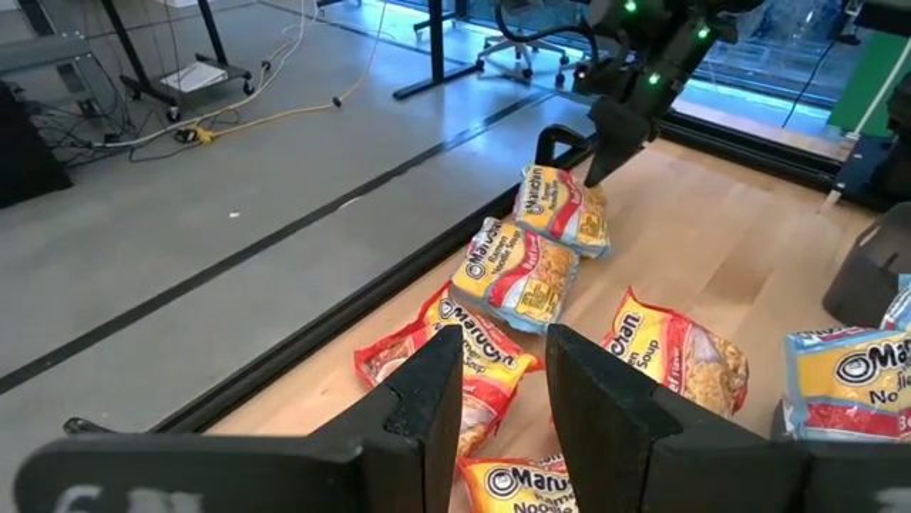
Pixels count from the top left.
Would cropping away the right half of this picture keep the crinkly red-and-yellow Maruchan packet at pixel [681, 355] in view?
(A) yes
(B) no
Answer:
B
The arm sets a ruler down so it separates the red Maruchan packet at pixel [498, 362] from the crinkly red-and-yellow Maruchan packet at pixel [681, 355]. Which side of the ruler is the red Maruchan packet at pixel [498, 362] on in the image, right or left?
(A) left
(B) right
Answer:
A
